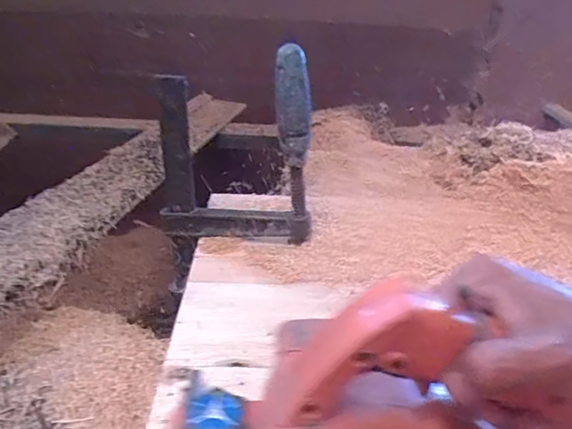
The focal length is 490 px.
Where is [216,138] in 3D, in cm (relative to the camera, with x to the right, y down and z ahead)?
(-17.0, -18.4, 119.6)

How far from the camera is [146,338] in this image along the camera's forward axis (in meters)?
0.57

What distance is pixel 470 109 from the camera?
1615 mm

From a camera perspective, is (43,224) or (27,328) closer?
(27,328)

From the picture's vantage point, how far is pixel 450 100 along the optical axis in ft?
5.25

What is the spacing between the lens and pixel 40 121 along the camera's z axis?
4.260 feet

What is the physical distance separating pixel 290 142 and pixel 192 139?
73.2 centimetres

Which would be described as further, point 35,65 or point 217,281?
point 35,65

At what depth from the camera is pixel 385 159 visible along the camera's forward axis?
0.88 metres

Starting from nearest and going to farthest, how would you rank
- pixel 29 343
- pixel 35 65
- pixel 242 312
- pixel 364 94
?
pixel 242 312 < pixel 29 343 < pixel 35 65 < pixel 364 94

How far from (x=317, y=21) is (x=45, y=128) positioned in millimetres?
770

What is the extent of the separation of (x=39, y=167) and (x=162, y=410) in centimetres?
113.8

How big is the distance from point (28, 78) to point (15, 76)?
34 mm

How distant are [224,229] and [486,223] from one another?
1.065 ft

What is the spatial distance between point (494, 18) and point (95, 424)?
1639mm

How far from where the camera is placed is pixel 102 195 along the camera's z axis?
2.869 ft

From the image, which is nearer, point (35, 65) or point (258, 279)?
point (258, 279)

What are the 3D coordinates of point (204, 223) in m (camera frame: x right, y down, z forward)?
(-0.091, 0.010, 0.549)

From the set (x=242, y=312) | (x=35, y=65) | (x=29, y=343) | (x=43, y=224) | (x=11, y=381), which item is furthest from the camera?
(x=35, y=65)

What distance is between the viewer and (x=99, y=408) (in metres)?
0.44

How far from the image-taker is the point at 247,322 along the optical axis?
1.468ft

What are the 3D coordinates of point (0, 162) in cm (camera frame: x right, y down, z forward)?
(-73.4, -13.3, 126.7)

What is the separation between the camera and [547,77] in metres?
1.60
